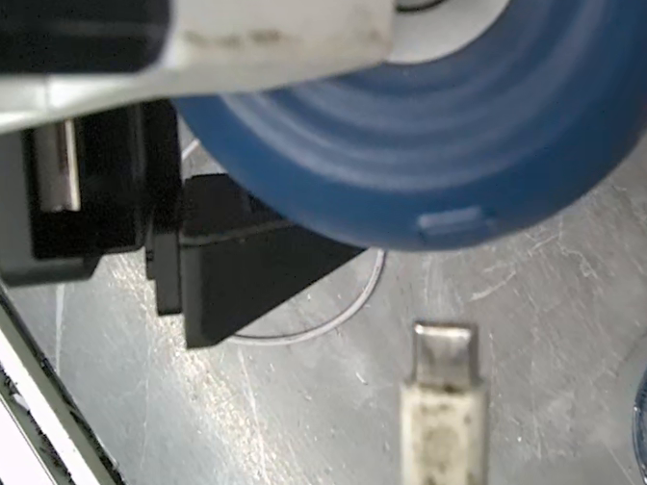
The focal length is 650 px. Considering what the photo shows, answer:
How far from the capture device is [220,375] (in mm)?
369

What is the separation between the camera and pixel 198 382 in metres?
0.371

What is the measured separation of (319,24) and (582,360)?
319 millimetres

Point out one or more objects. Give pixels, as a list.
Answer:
- white cable plug (441, 417)

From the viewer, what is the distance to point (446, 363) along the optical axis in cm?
8.0

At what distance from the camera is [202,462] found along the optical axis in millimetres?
368

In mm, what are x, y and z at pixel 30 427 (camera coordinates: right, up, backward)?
(-152, -89, -389)

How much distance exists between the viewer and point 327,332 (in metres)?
0.359

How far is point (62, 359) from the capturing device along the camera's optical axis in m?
0.386

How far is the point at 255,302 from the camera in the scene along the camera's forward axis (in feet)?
0.473

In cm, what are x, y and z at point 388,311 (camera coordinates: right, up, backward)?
(3.9, -3.3, -35.3)

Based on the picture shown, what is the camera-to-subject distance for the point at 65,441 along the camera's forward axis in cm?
38.1
